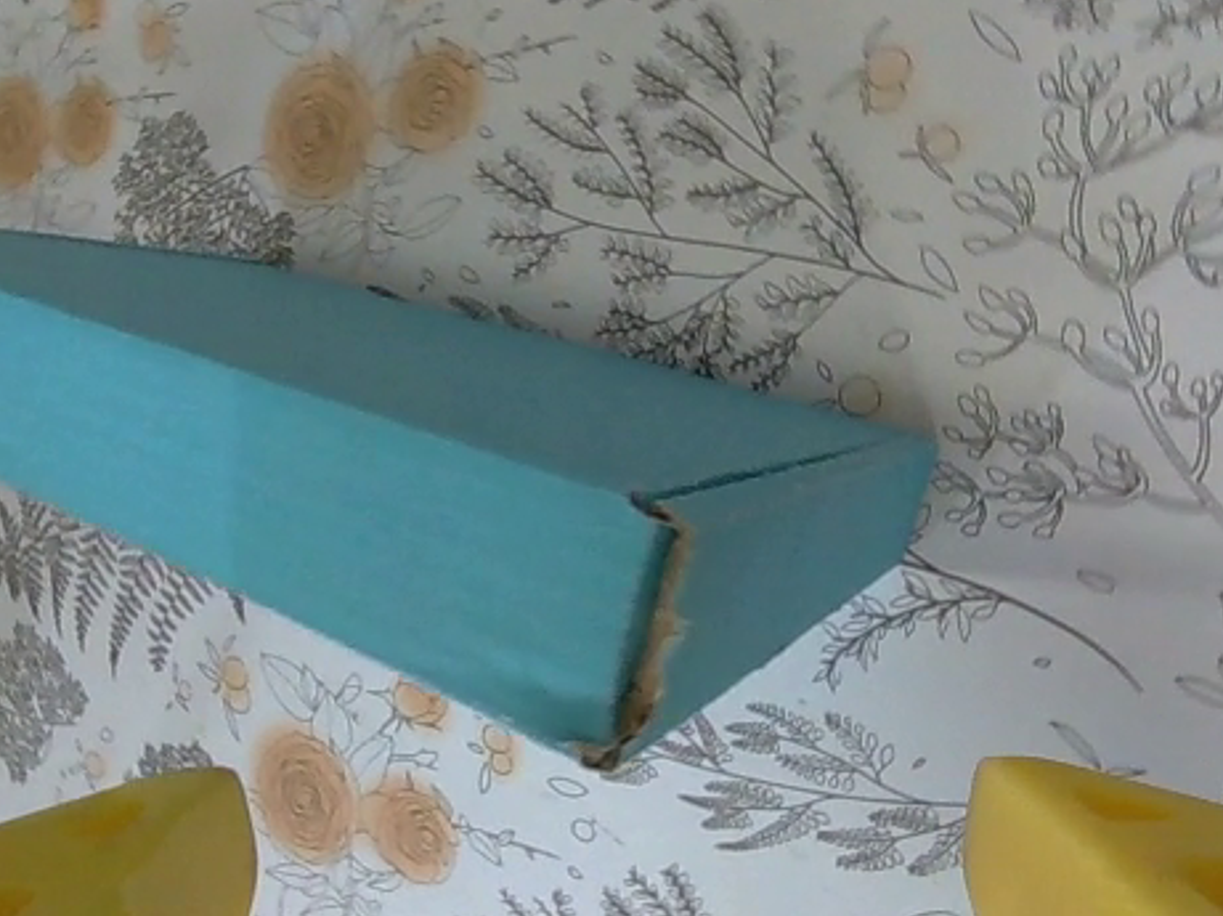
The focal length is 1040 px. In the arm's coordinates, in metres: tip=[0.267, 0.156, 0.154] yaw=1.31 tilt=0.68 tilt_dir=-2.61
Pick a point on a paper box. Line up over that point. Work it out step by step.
Paper box: pixel (563, 534)
Spot straight below the gripper: (939, 590)
Error right in the picture: about -0.011 m
Error up in the picture: about 0.023 m
Picture right, in the arm's axes = (cos(yaw), sin(yaw)) = (cos(1.31), sin(1.31)) = (0.258, 0.966)
Picture up, in the arm's axes = (-sin(yaw), cos(yaw)) = (-0.966, 0.258)
Move = error right * picture right + error up * picture up = -0.011 * (0.258, 0.966) + 0.023 * (-0.966, 0.258) = (-0.025, -0.005) m
Goal = tip + move = (0.267, 0.156) + (-0.025, -0.005) = (0.242, 0.151) m
Distance to move = sqrt((-0.025)^2 + (-0.005)^2) = 0.025 m
Lined up to begin with (within 0.02 m)? 0.025 >= 0.02, so no
